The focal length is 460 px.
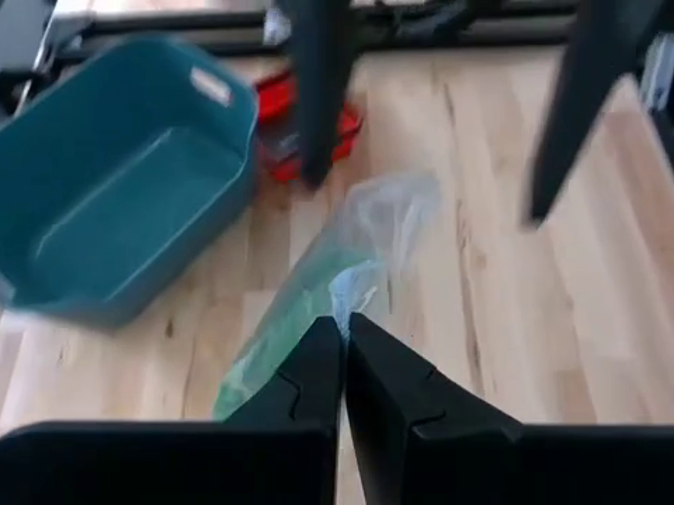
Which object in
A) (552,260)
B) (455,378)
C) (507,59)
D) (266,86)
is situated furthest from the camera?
(507,59)

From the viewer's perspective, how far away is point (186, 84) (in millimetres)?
474

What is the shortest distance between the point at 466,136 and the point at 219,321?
1.143ft

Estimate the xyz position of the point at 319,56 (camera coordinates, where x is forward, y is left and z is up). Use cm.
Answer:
(11.9, 0.5, 5.1)

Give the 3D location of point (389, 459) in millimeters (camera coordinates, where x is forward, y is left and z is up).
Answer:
(70, -8, -32)

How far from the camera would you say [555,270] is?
46.6cm

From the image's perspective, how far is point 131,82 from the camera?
0.464m

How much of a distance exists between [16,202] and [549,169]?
49.2 centimetres

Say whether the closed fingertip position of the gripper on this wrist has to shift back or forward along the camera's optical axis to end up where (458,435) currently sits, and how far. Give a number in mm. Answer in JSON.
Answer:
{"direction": "back", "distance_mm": 61}

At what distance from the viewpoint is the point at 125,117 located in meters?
0.483

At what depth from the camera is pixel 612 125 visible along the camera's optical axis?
549 mm

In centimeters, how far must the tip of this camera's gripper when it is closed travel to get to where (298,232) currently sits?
37.7

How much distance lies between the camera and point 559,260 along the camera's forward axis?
47.0cm

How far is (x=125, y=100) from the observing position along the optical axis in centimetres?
47.2

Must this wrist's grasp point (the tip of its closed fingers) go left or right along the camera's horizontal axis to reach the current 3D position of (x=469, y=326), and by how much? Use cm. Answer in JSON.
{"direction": "right", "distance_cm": 12.3}

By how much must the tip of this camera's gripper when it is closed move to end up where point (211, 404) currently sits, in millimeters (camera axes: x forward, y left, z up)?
(293, 116, -118)

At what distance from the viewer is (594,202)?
501 mm

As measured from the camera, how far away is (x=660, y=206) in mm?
499

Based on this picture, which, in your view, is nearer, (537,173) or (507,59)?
(537,173)

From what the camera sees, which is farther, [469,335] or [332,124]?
[469,335]

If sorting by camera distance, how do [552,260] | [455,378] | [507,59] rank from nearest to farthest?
[455,378] → [552,260] → [507,59]

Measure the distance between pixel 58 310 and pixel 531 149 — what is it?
1.647 feet

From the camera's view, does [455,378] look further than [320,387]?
Yes

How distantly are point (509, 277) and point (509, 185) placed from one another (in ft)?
0.359

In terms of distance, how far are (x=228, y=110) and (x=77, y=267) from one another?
9.03 inches

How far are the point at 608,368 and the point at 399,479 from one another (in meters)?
0.433

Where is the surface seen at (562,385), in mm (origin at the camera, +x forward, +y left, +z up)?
(416, -199, -118)
